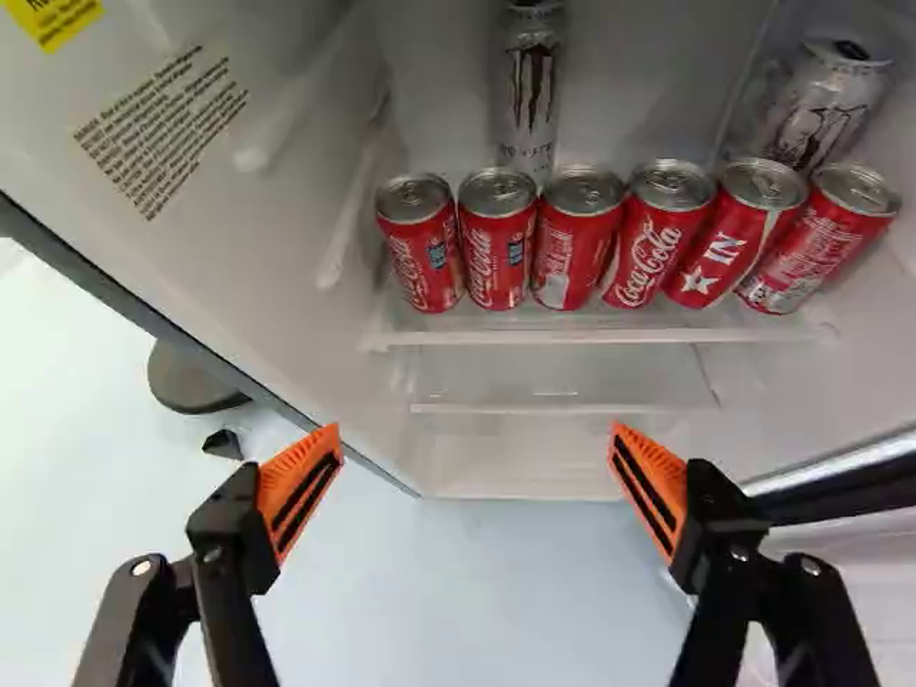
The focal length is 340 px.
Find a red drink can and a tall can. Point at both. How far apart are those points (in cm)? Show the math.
Red drink can: at (415, 206), depth ≈ 23.4 cm
Tall can: at (762, 196), depth ≈ 21.3 cm
Difference across the image ≈ 22.2 cm
Depth difference = 23.4 − 21.3 = 2.1 cm
Total distance = √(difference across the image² + depth difference²) = √(22.2² + 2.1²) = 22.3 cm
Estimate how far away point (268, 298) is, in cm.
18.4
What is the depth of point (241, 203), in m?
0.16
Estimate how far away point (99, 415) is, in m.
0.72
